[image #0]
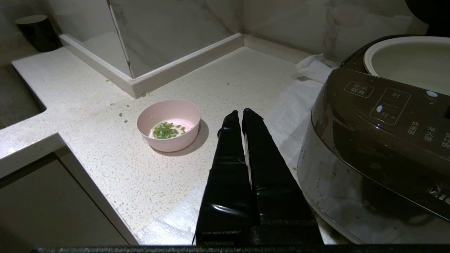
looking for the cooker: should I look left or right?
right
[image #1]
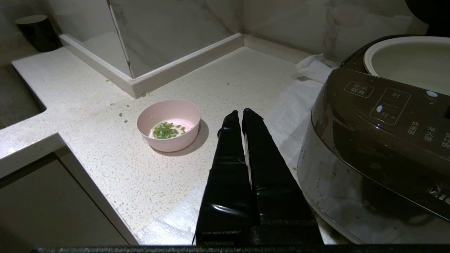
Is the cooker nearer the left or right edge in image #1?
right
